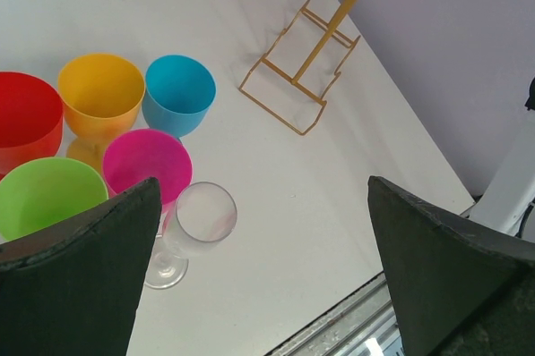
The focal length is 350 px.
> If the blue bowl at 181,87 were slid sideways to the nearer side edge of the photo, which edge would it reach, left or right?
left
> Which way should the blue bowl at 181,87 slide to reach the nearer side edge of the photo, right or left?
left
